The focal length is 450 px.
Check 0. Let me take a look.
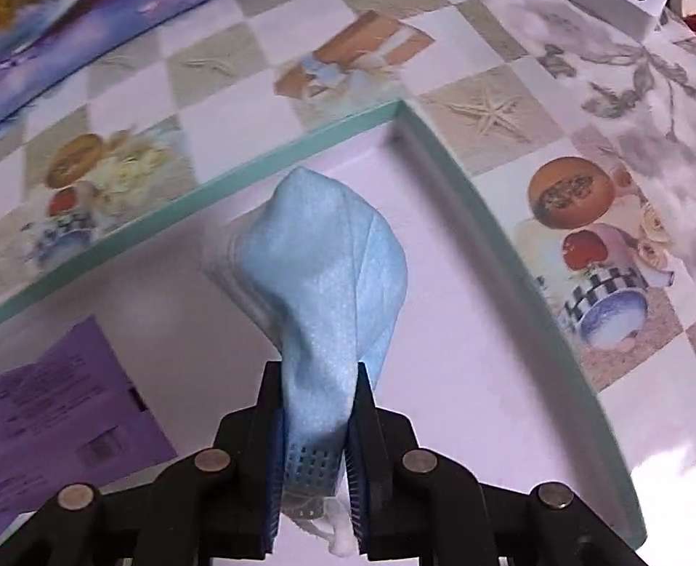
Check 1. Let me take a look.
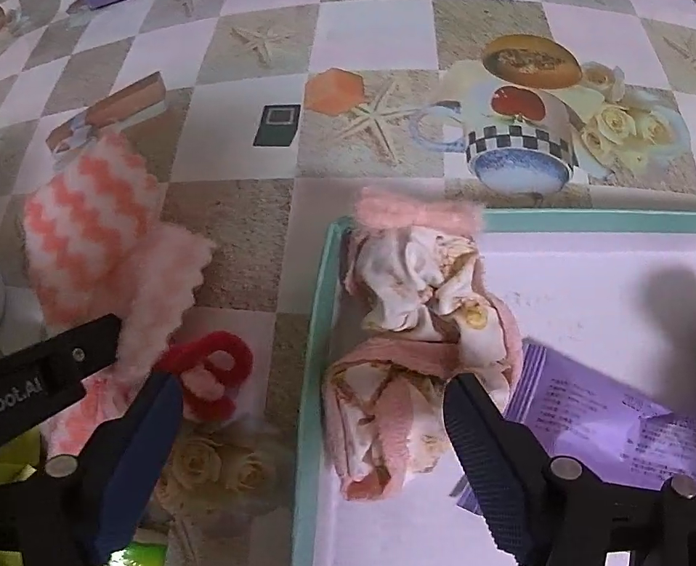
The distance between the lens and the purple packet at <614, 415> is 0.132 metres.
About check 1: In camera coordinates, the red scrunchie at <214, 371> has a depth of 0.173 metres.
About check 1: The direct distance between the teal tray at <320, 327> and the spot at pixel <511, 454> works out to 0.078 metres.
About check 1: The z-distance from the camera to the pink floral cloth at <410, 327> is 0.140 metres.
